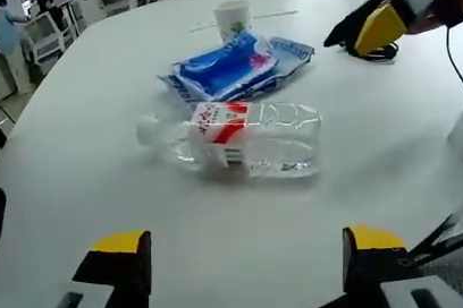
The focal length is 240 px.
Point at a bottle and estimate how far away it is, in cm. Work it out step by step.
Location: (255, 139)
Opposite edges: (227, 169), (229, 102)
Apparent size = √((229 - 227)² + (169 - 102)²) = 67 px
Physical size ≈ 5.8 cm
Depth = focal length × physical size / apparent size = 240 × 5.8 / 67 = 20.8 cm
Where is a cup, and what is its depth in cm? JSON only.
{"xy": [230, 13], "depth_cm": 36.7}
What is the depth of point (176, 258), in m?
0.16
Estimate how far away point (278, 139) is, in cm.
19.3
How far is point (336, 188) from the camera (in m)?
0.20
